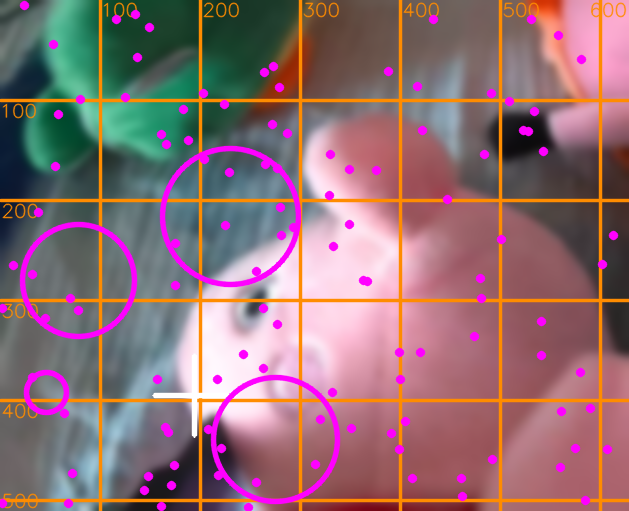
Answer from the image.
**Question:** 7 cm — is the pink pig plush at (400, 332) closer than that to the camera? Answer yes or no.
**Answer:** no

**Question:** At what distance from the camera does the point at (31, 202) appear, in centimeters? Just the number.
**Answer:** 19.6

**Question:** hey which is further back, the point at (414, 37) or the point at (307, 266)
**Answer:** point at (414, 37)

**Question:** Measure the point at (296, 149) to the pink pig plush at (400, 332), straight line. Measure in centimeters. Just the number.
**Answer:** 11.5

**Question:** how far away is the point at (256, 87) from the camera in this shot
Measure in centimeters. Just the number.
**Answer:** 14.6

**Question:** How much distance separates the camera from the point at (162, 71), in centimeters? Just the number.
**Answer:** 10.6

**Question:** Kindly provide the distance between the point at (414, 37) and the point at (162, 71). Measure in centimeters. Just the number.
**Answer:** 13.7

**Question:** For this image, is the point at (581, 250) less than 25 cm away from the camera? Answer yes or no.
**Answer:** yes

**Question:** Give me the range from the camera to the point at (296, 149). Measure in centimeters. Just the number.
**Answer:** 18.0

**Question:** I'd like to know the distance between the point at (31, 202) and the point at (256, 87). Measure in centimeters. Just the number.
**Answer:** 13.7

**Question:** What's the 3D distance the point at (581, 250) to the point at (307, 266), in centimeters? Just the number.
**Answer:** 10.8

